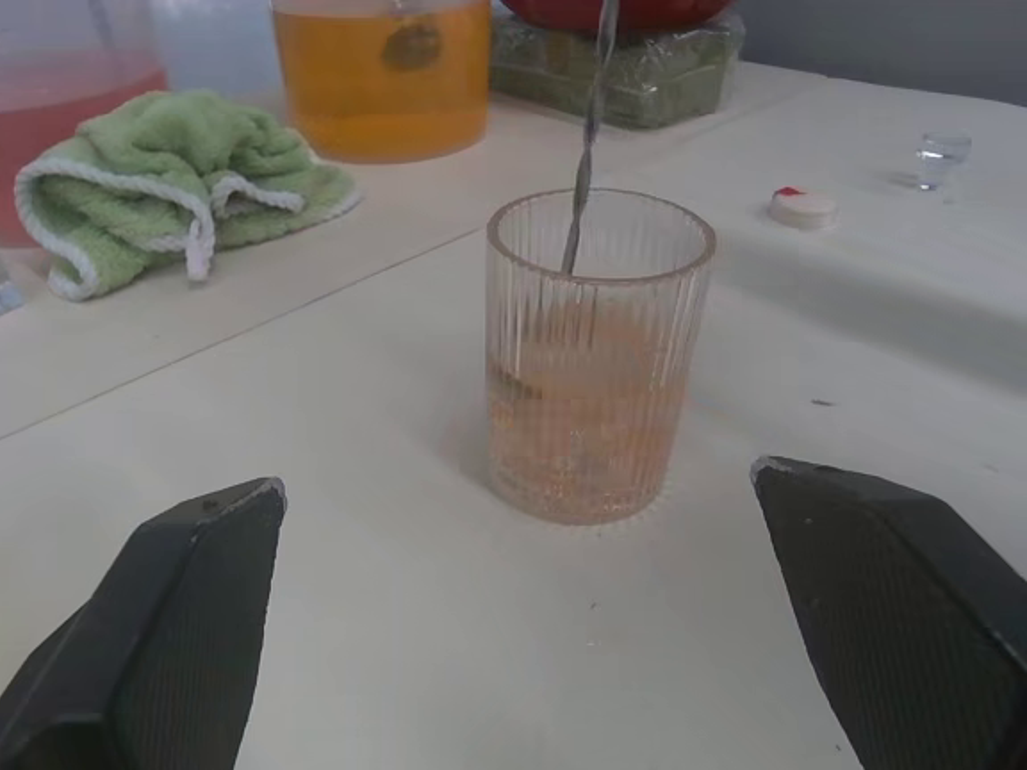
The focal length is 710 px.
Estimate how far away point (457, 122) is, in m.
0.533
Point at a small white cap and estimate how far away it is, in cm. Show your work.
Position in the image: (803, 209)
Edges: (770, 201), (836, 218)
Size in the image = √((836 - 770)² + (218 - 201)²) = 68 px
Physical size ≈ 4.0 cm
Depth = focal length · physical size / size in the image = 710 · 4.0 / 68 = 41.8 cm
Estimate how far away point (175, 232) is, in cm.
38.7
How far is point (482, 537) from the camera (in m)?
0.239
